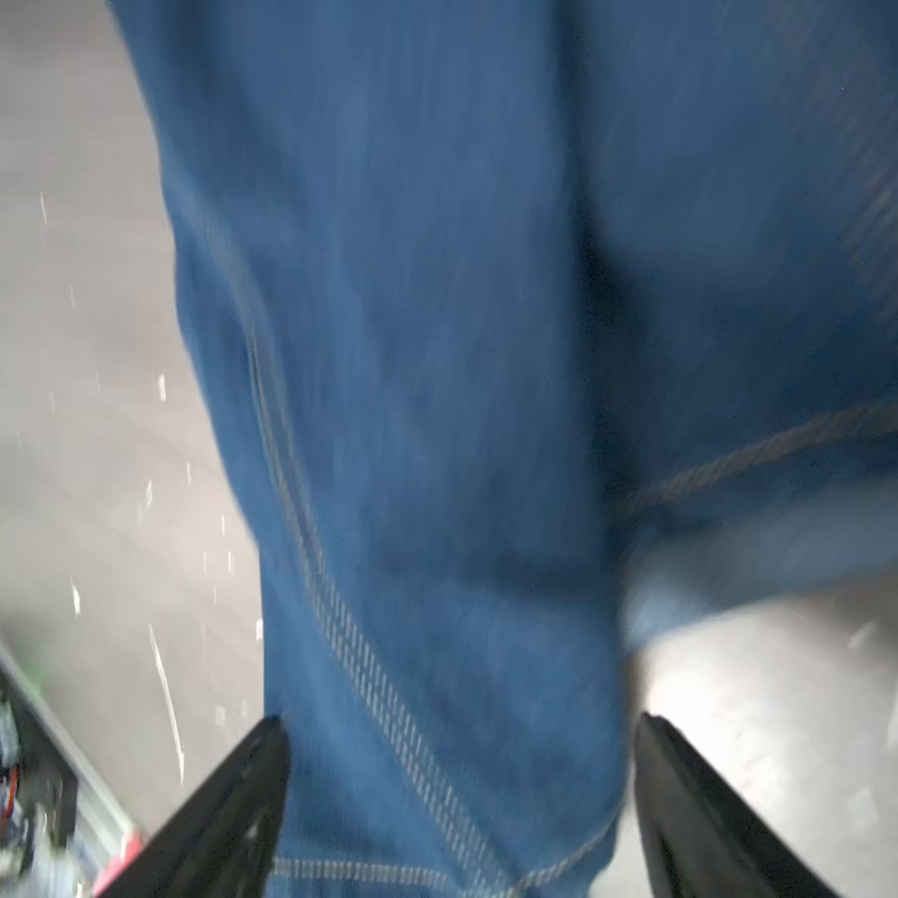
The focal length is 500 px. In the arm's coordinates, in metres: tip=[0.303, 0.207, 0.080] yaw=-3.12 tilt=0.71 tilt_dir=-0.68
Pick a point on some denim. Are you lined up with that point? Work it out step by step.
Denim: pixel (837, 188)
Where the gripper would land if lowered straight down: (577, 645)
Error right in the picture ≈ 0.055 m
Error up in the picture ≈ 0.102 m
Picture right, in the arm's axes = (cos(yaw), sin(yaw)) = (cos(-3.12), sin(-3.12)) = (-1.000, -0.022)
Picture up, in the arm's axes = (-sin(yaw), cos(yaw)) = (0.022, -1.000)
Move = error right × picture right + error up × picture up = 0.055 × (-1.000, -0.022) + 0.102 × (0.022, -1.000) = (-0.053, -0.103) m
New position = tip + move = (0.303, 0.207) + (-0.053, -0.103) = (0.250, 0.104) m
Distance to move = √((-0.053)² + (-0.103)²) = 0.116 m
Lined up (within 0.02 m)? 0.116 ≥ 0.02, so no
